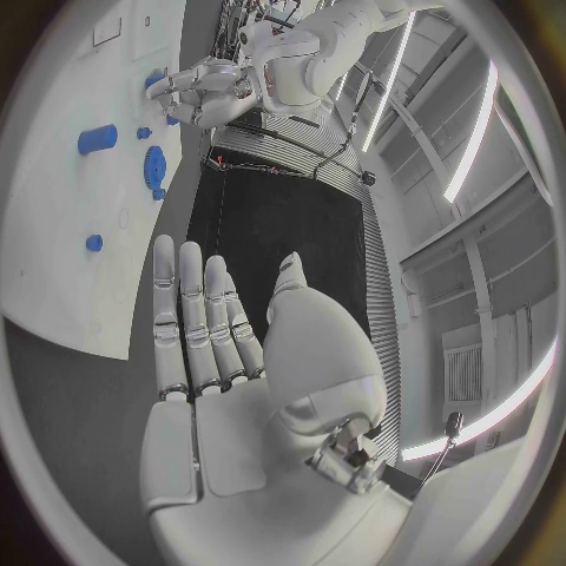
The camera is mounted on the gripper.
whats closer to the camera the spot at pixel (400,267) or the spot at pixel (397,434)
The spot at pixel (397,434).
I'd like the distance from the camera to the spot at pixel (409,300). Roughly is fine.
Approx. 1.6 metres.
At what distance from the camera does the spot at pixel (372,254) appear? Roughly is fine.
Approx. 1.4 metres.
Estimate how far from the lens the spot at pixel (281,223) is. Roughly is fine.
Approx. 1.0 metres.
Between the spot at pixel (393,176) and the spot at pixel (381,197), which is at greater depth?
The spot at pixel (393,176).
